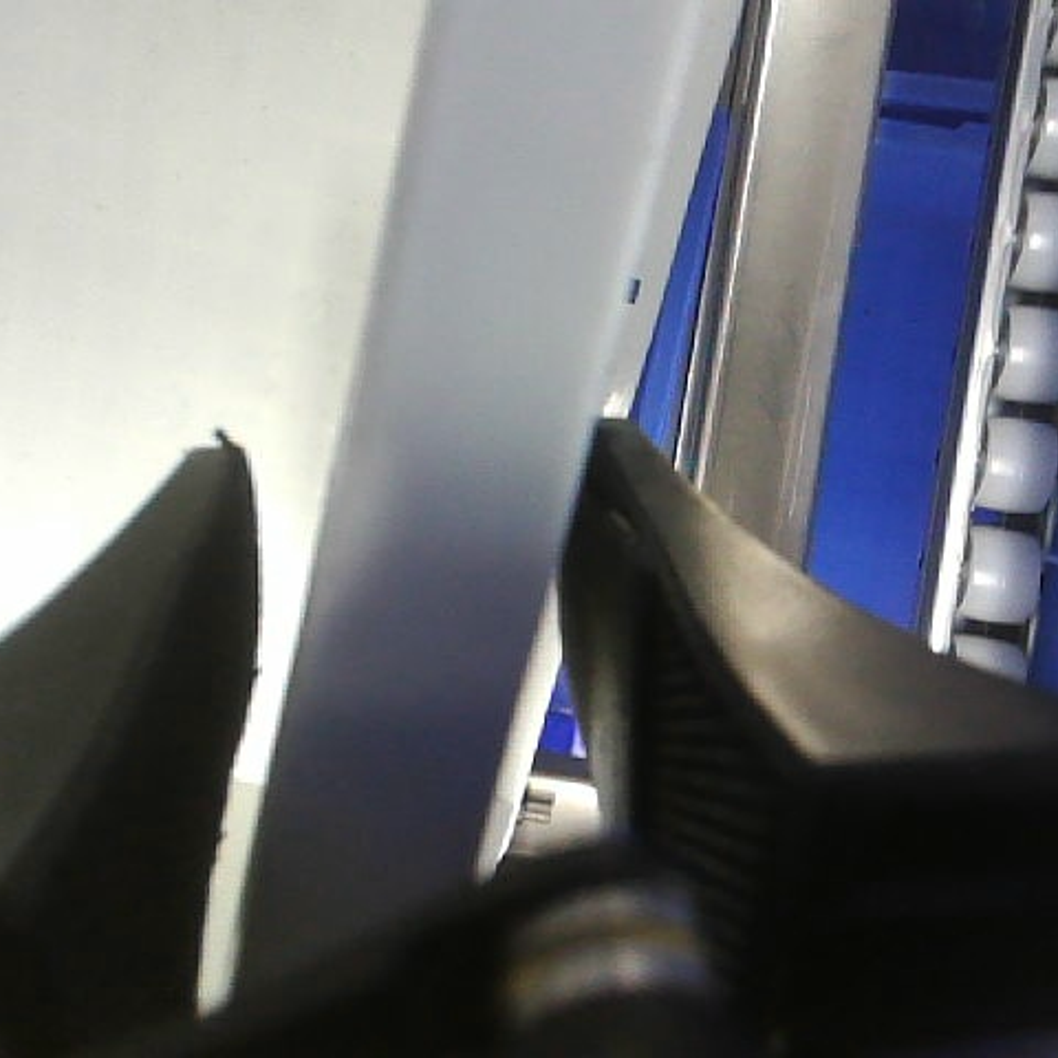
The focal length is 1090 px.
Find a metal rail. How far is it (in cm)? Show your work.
Pixel: (779, 289)
Edge pixels: (710, 260), (845, 281)
Span in pixels = sqrt((845 - 710)^2 + (281 - 260)^2) = 137 px
True span ≈ 3.7 cm
Depth = focal length * true span / span in pixels = 1090 * 3.7 / 137 = 29.4 cm
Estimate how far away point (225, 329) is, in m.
0.283
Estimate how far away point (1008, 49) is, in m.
0.323
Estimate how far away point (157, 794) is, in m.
0.077
